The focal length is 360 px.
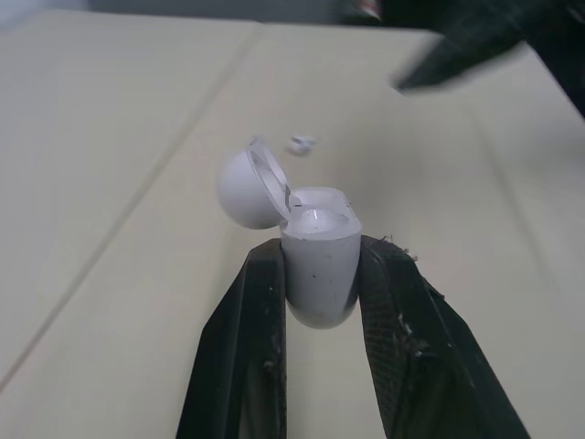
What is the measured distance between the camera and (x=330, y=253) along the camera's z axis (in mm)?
77

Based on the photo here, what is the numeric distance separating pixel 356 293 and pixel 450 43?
91mm

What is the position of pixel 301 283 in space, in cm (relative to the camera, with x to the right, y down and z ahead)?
(0.2, 1.5, 8.3)

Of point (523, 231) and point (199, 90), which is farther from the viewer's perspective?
point (199, 90)

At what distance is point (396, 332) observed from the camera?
6.4cm

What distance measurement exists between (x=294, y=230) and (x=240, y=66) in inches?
16.71

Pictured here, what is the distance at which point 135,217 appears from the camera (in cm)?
26.4

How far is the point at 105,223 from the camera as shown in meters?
0.260

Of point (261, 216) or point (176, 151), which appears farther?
point (176, 151)

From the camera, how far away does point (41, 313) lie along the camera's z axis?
211 millimetres

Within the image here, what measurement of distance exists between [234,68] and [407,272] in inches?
17.14

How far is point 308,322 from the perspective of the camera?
0.294ft

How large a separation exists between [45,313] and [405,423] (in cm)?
22.2

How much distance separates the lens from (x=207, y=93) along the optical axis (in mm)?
400

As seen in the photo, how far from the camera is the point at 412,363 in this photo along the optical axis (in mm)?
60

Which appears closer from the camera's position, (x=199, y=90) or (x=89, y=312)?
(x=89, y=312)

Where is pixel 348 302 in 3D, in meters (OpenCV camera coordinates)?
(0.013, 0.019, 0.084)
